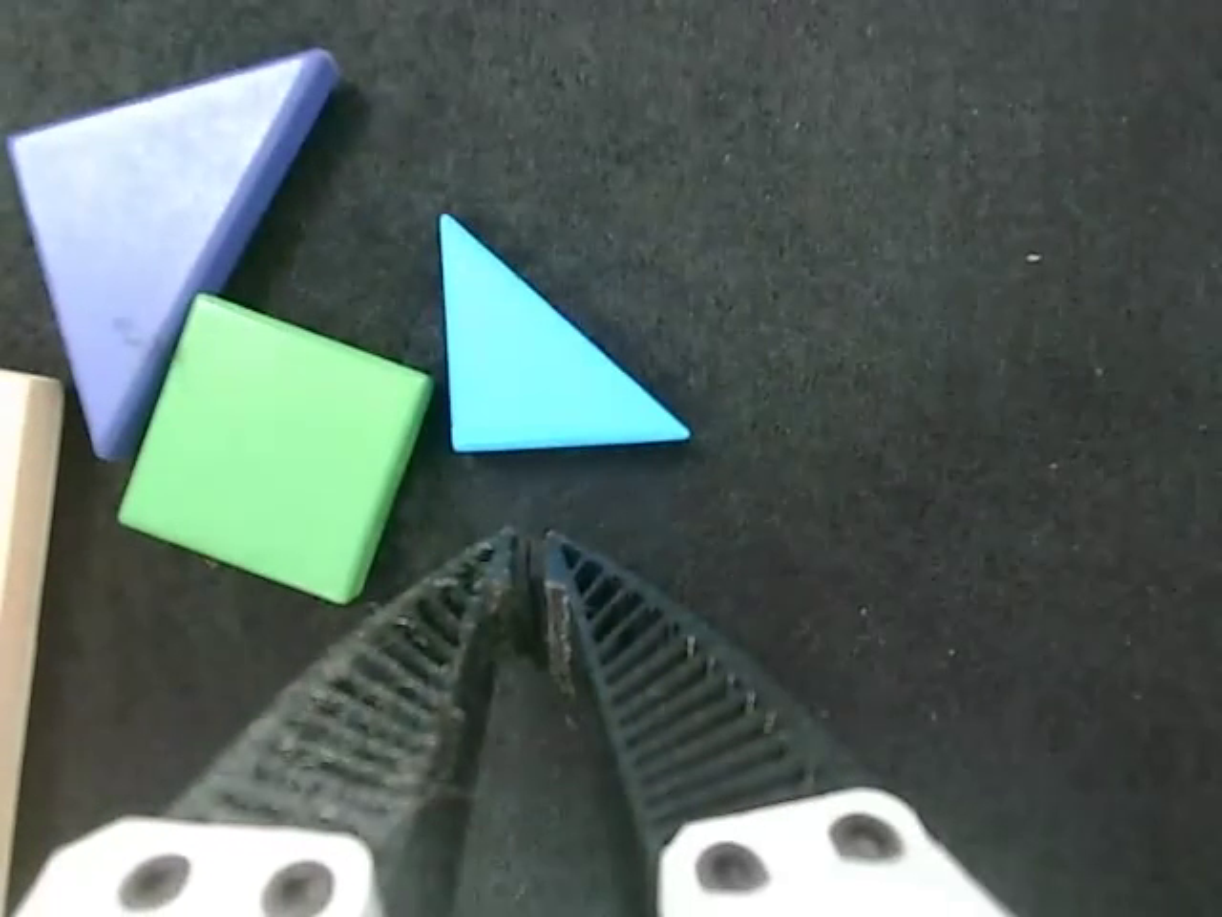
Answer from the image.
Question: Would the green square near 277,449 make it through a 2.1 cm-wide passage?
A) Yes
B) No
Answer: B)

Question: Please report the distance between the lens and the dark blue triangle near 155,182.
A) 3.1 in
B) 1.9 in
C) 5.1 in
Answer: C)

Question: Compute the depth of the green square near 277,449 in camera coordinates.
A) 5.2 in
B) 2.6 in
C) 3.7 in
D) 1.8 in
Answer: A)

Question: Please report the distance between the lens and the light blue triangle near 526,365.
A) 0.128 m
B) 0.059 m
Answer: A)

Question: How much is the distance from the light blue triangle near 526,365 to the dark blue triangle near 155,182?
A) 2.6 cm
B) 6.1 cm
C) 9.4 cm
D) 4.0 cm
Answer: B)

